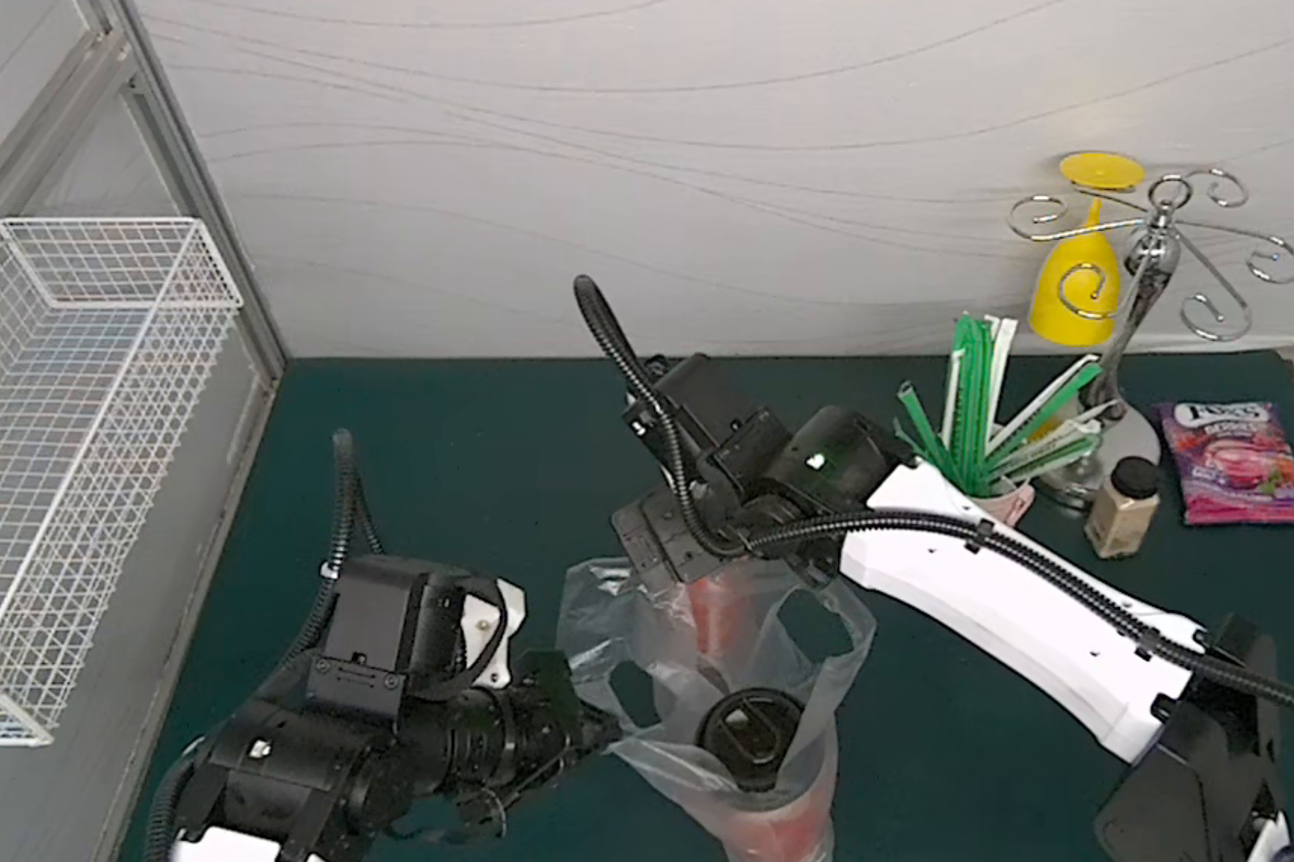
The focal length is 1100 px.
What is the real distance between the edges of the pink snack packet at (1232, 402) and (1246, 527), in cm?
13.9
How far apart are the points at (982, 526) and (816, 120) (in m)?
0.600
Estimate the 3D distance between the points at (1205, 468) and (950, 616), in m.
0.662
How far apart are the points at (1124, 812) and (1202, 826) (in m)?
0.039
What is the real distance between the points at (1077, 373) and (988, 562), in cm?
46.5
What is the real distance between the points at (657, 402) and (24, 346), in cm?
50.9
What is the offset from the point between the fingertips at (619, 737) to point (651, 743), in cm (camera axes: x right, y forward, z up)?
2.2, -1.2, -0.1
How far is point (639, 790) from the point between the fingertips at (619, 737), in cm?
3.7
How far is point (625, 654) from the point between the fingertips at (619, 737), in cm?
6.9
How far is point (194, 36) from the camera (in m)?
0.975
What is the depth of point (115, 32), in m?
0.935
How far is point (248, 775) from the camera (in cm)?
48.7
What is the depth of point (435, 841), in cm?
58.4
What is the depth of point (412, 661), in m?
0.564
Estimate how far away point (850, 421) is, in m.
0.611
